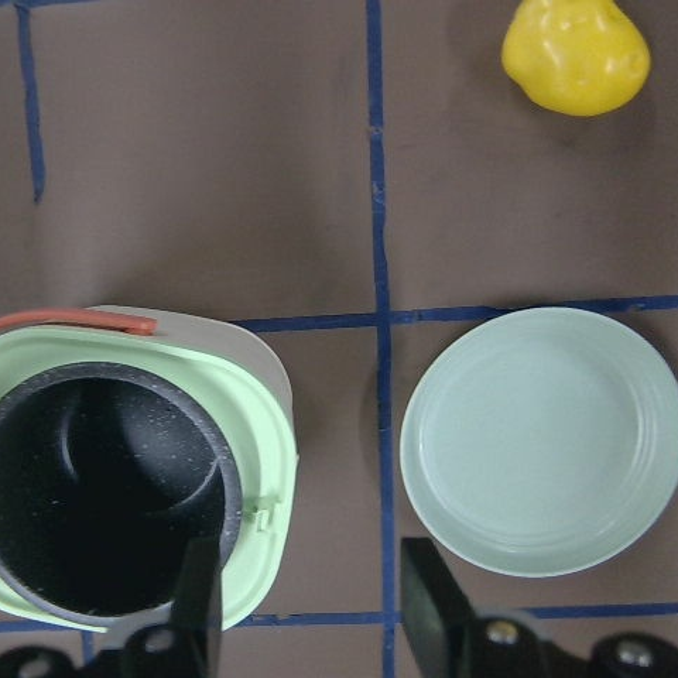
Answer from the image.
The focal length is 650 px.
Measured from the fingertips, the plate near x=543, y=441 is 37 cm away.
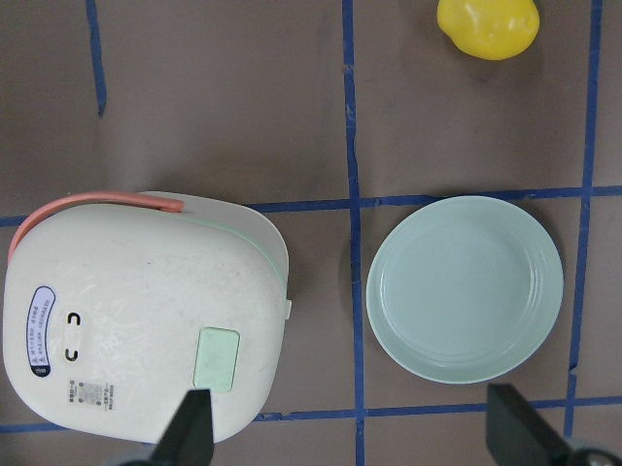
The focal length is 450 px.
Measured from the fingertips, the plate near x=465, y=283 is 34 cm away.
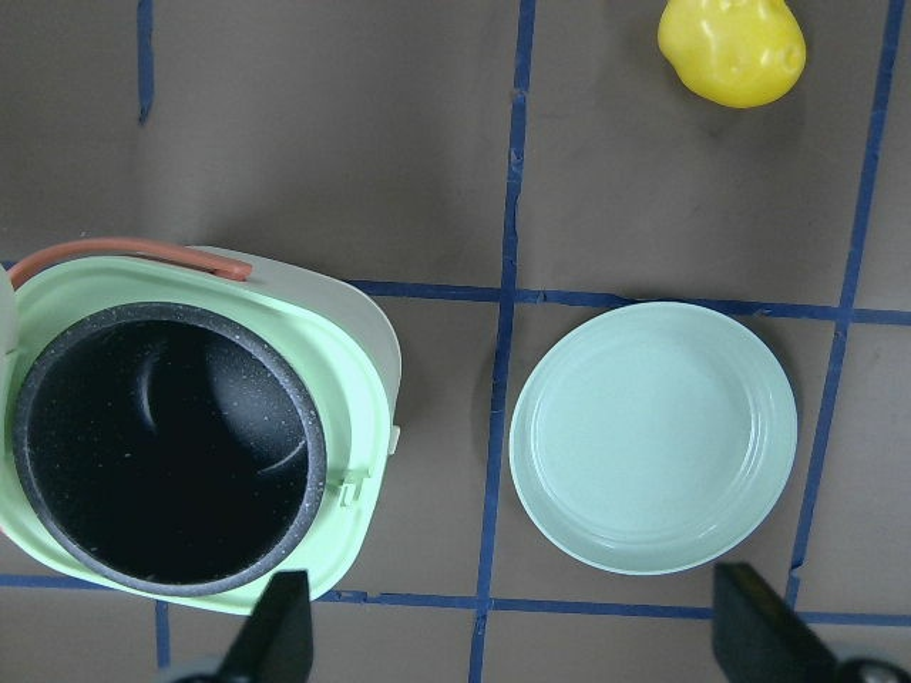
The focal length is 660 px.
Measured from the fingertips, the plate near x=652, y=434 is 33 cm away.
